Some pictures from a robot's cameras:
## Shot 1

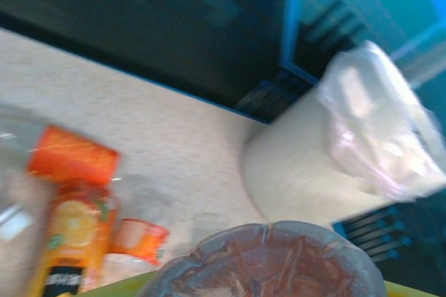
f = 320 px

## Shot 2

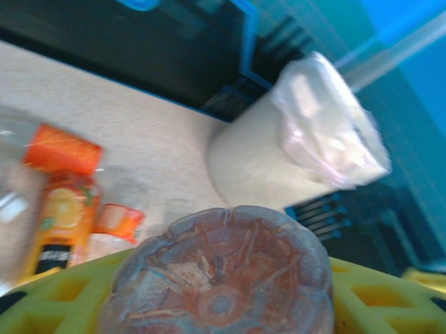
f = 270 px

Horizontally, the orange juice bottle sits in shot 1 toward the left.
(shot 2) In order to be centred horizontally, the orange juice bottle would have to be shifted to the right.
